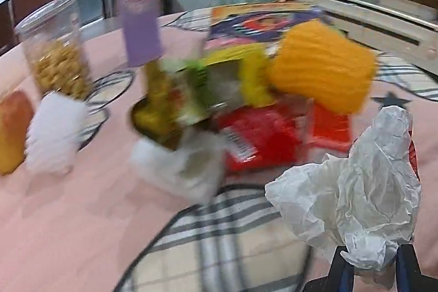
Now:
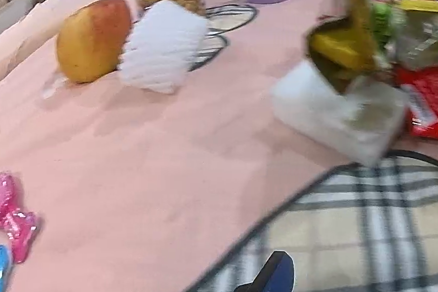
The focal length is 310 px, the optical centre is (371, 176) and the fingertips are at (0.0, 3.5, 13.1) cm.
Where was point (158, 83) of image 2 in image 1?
[56, 166]
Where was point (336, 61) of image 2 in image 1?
[152, 130]
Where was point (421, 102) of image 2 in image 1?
[238, 139]
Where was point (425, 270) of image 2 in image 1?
[249, 284]
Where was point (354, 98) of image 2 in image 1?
[183, 151]
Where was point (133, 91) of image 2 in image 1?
[42, 176]
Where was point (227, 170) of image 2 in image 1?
[110, 228]
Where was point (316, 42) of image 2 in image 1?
[136, 118]
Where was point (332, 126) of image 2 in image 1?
[168, 179]
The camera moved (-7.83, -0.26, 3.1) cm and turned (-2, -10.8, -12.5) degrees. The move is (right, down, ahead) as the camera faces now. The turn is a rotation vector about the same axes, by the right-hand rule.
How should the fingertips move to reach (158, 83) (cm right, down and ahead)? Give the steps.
Match in image 1: (56, 166)
Lens distortion: too large to triangulate
Estimated depth ~ 18.7 cm
Right of the camera ~ -16.2 cm
Down from the camera ~ -7.1 cm
Offset = (right, down, depth) - fingertips = (-16.2, -7.1, 18.7) - (0.0, 3.5, 13.1) = (-16.2, -10.6, 5.6) cm
Between the fingers? no
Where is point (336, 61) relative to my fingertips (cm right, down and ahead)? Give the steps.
Match in image 1: (152, 130)
Lens distortion: too large to triangulate
Estimated depth ~ 14.9 cm
Right of the camera ~ -1.8 cm
Down from the camera ~ -5.9 cm
Offset = (right, down, depth) - fingertips = (-1.8, -5.9, 14.9) - (0.0, 3.5, 13.1) = (-1.8, -9.4, 1.8) cm
Between the fingers? no
